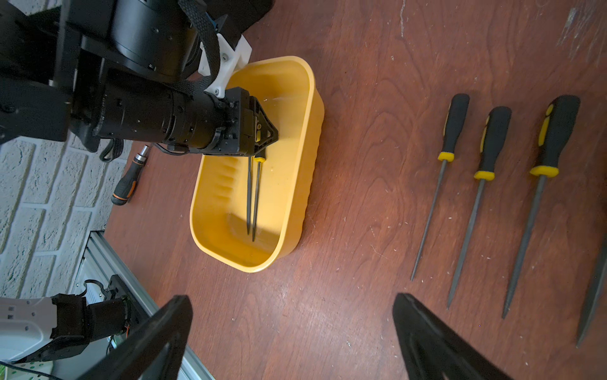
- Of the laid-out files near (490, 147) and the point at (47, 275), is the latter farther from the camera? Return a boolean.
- true
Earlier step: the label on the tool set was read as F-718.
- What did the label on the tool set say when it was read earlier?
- F-718
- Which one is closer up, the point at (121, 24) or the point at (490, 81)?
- the point at (121, 24)
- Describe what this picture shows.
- A black robot arm reaches over a yellow plastic bin holding thin tools, while more tools with black and yellow handles lie in a row to the right.
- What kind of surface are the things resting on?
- A reddish-brown wooden tabletop
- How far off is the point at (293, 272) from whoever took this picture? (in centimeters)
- 27.8 centimeters
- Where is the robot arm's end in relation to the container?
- The end of the black robot arm is over the yellow container.
